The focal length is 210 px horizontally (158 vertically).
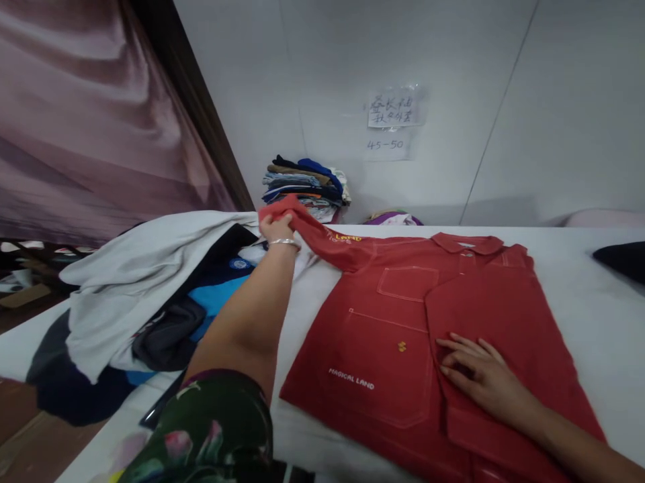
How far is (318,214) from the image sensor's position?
1.178 m

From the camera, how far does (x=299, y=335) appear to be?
0.434 meters

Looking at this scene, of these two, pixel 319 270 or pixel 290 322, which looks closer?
pixel 290 322

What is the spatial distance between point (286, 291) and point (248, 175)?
135.4 cm

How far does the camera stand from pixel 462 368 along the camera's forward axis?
317mm

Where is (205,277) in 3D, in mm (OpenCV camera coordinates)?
(-278, 115, 508)

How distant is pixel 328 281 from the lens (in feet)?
1.928

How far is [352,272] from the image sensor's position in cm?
59.8

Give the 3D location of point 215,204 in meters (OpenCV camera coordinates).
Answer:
(-0.921, -0.428, 1.845)

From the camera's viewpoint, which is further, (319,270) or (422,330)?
(319,270)

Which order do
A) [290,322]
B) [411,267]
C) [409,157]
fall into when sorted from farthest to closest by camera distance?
1. [409,157]
2. [411,267]
3. [290,322]

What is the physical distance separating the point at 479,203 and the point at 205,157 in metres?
2.074

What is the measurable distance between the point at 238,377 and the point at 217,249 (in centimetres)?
43.5

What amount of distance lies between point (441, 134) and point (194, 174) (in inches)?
67.22

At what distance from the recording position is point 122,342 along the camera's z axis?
0.394 meters

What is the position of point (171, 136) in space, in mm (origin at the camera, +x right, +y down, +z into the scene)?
(-892, -828, 1282)

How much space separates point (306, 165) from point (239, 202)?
1078 millimetres

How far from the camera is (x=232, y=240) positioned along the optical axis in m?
0.608

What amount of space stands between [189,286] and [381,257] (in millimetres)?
511

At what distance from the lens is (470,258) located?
1.958ft

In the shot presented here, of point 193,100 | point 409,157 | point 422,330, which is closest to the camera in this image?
point 422,330

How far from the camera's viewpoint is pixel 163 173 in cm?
124.3

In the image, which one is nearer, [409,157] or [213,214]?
[213,214]
